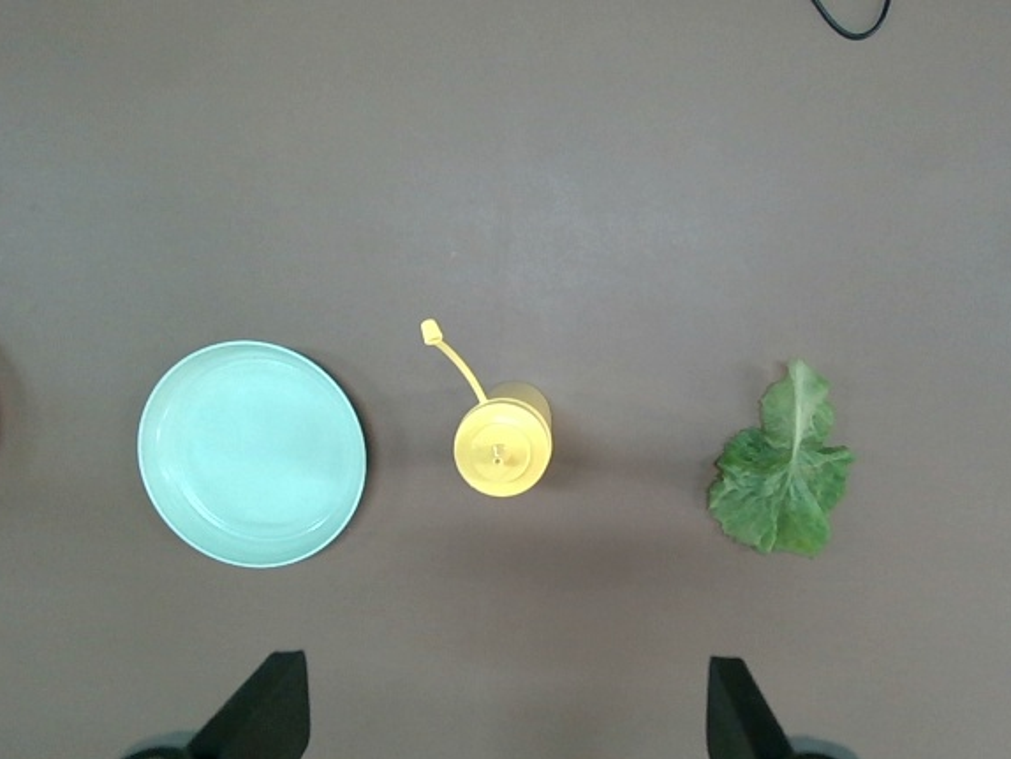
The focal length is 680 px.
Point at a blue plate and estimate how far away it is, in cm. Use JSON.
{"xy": [250, 435], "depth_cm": 59.7}
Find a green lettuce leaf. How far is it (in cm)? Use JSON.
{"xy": [775, 492], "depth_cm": 58.6}
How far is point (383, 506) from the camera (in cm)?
61.1
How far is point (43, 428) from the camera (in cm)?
60.7
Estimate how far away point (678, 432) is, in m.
0.596
